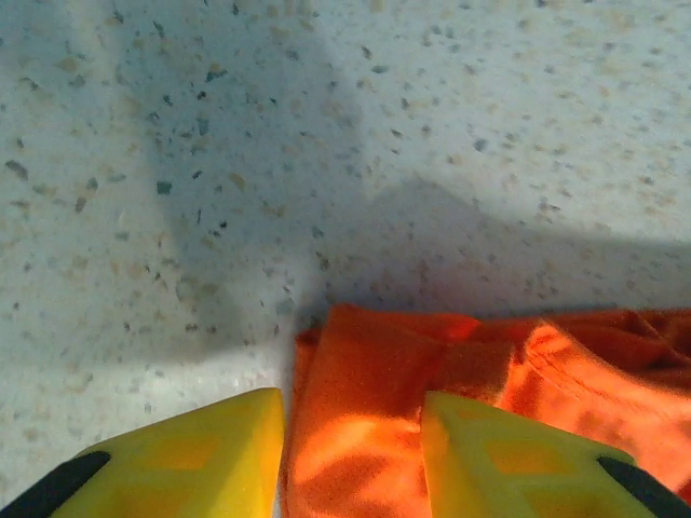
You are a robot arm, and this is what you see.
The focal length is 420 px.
how far ahead along the gripper direction is the orange t-shirt at (603, 377)
(in centimeters)
1.4 cm
How far do I need to slide sideways to line up with the orange t-shirt at (603, 377)?
(1) right: 6.3 cm
(2) left: 6.3 cm
(1) right: 6.3 cm
